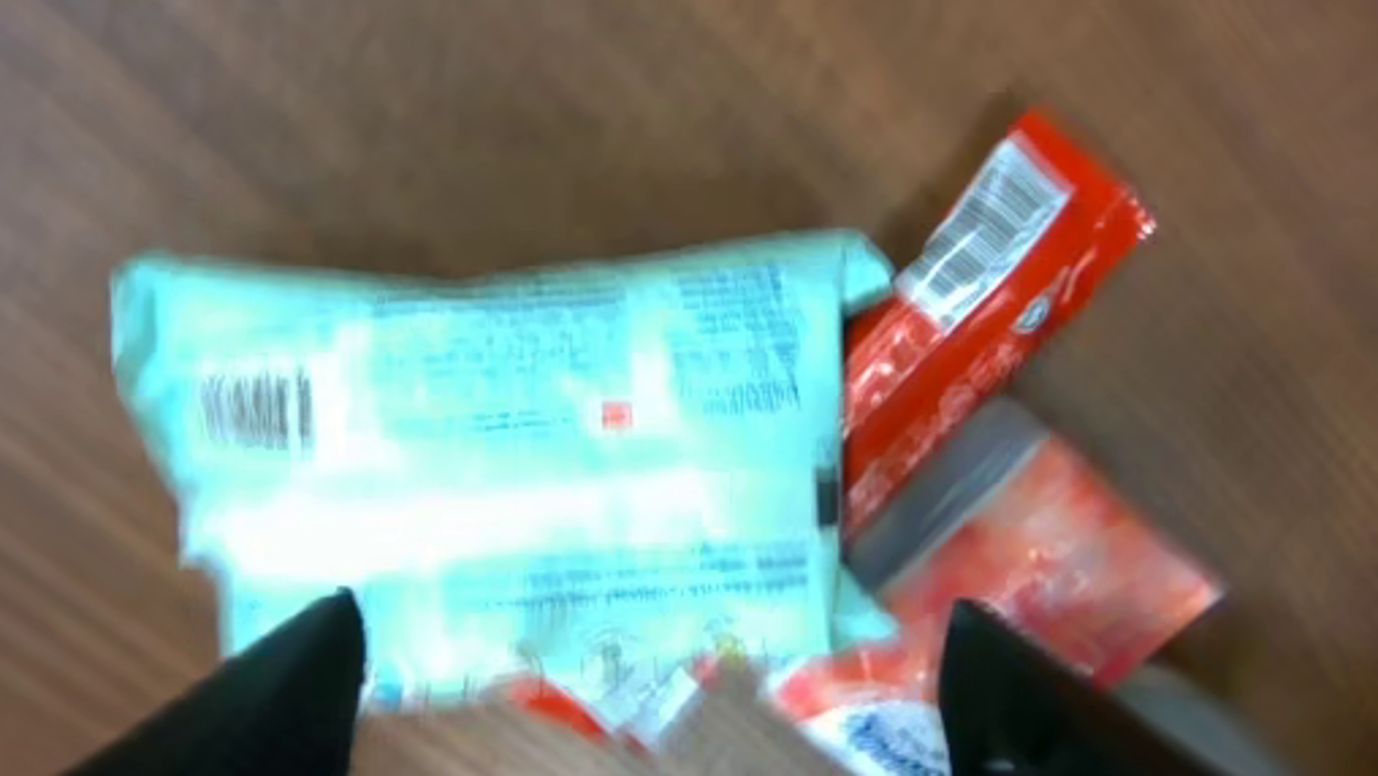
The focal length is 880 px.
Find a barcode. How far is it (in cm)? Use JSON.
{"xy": [1013, 202], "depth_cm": 15.4}
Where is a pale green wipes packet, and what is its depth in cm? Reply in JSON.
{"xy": [524, 451], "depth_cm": 13.4}
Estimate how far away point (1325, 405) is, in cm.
18.1
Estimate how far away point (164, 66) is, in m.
0.15
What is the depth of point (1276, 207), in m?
0.17
